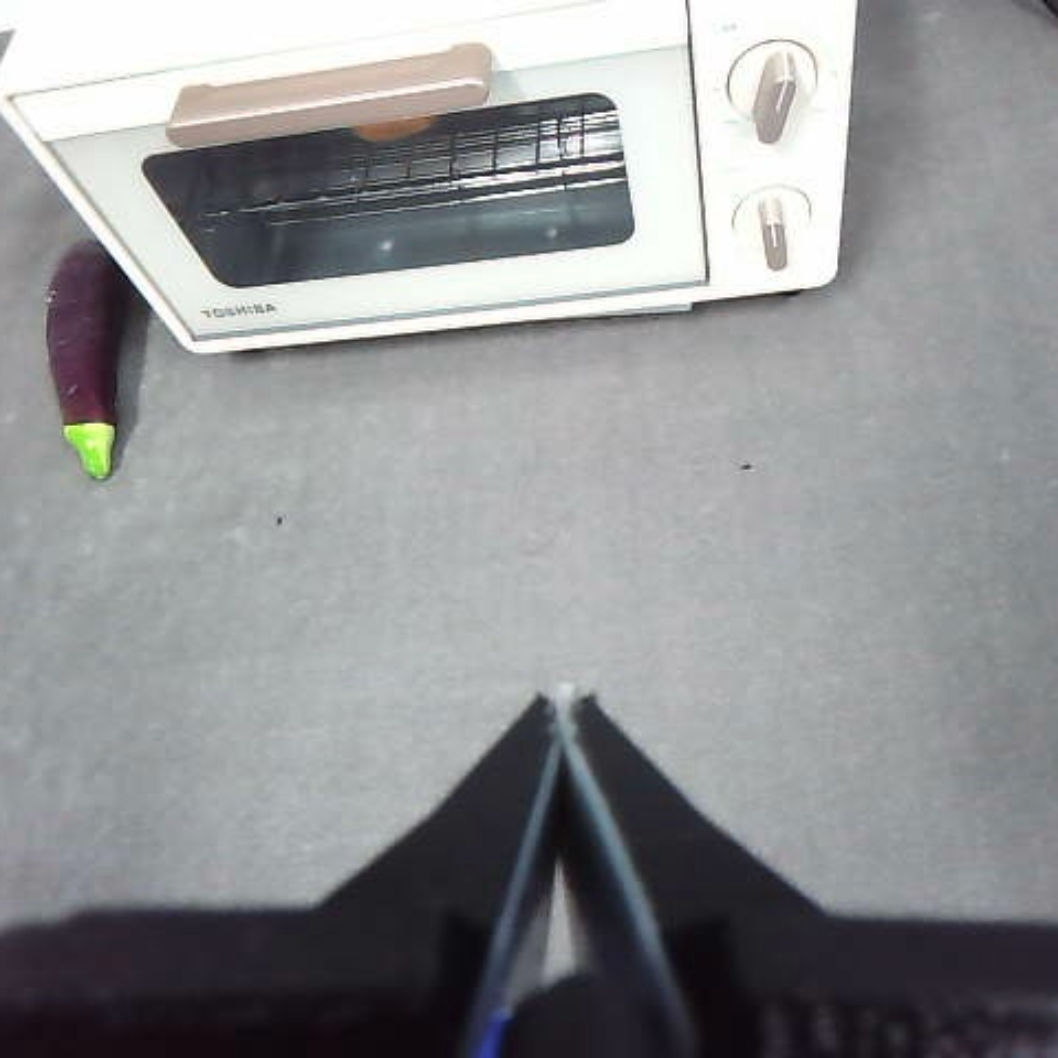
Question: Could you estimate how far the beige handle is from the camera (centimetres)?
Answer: 39.4

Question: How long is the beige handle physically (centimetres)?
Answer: 12.9

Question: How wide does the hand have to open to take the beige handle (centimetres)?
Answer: 2.3

